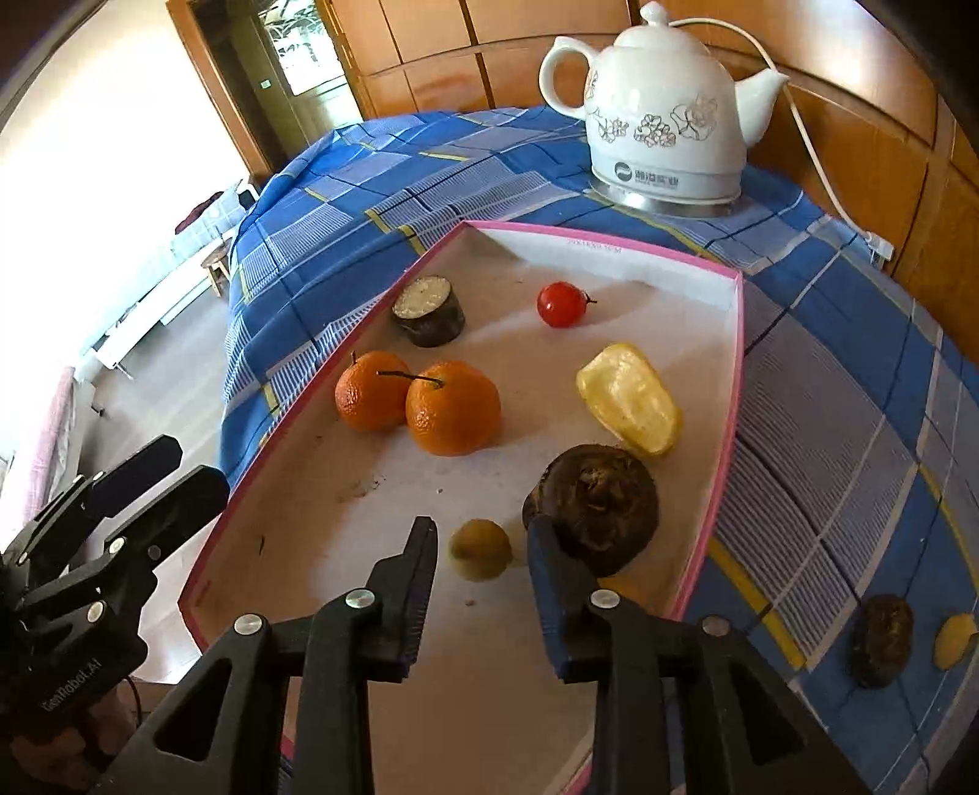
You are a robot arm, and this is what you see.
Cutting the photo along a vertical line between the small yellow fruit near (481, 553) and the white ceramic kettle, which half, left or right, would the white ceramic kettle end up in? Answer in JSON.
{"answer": "right"}
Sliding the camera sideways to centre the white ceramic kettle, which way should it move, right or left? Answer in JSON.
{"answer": "right"}
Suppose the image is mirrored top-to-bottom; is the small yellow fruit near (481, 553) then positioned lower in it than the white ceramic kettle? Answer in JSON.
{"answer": "no"}
